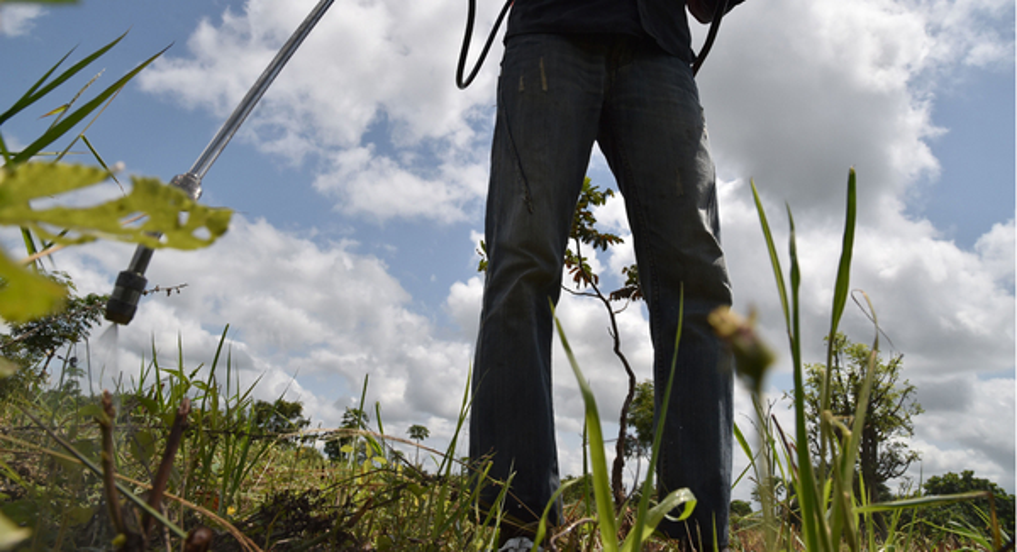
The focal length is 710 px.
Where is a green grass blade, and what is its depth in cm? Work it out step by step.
Pixel: (844, 256)
Opposite edges: (828, 364), (853, 168)
Size in pixels = sqrt((853 - 828)**2 + (364 - 168)**2) = 198 px
Actual size ~ 15.0 cm
Depth = focal length * actual size / size in pixels = 710 * 15.0 / 198 = 53.8 cm
